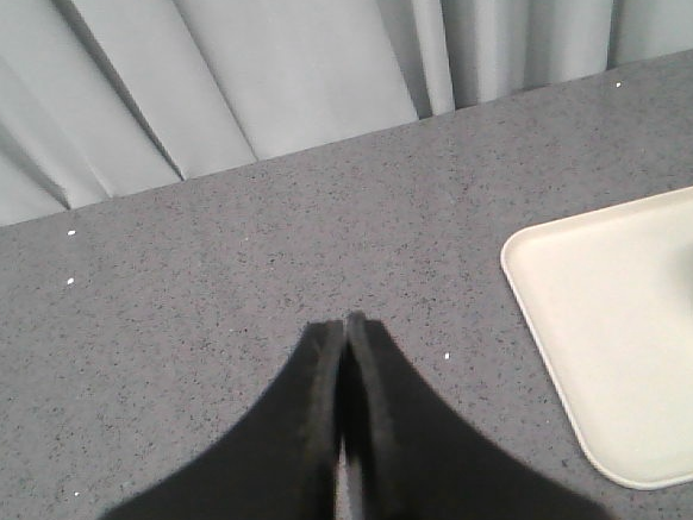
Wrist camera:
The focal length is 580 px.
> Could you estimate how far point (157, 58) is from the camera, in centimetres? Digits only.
54.3
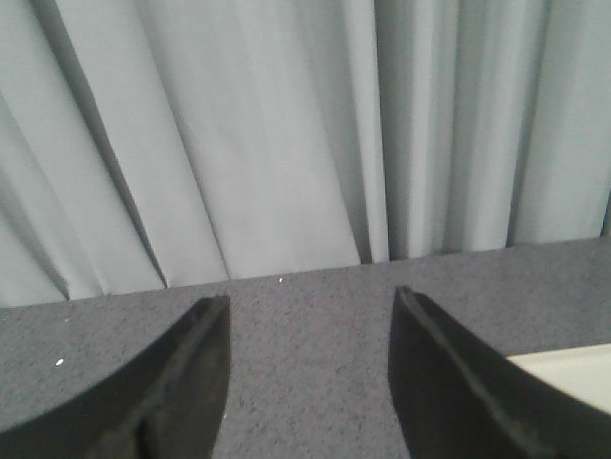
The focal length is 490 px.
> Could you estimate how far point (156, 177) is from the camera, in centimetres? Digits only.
59.3
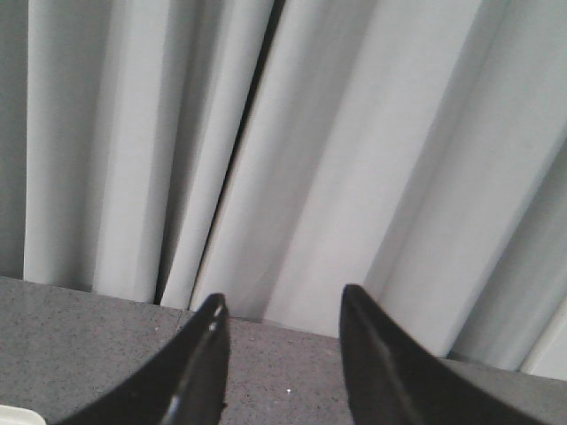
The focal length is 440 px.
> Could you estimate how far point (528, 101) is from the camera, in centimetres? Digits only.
52.5
